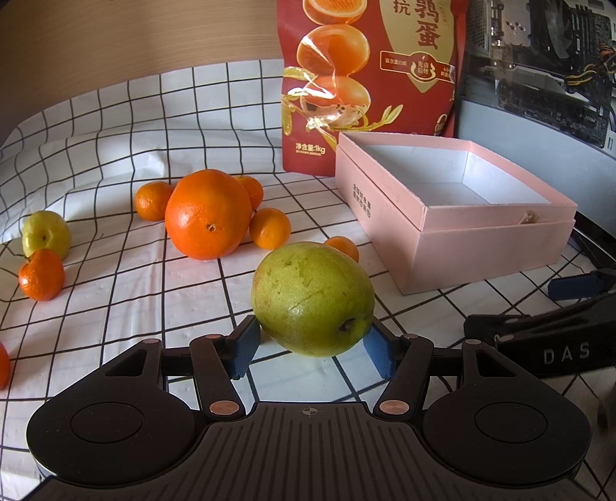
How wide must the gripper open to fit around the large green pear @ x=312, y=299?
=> 5.5 cm.
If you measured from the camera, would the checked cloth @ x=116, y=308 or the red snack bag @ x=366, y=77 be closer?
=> The checked cloth.
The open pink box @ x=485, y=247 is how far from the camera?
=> 17.7 cm.
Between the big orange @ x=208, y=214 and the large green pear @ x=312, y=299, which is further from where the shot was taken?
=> The big orange.
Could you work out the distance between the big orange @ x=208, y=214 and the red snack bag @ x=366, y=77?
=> 25.2 cm.
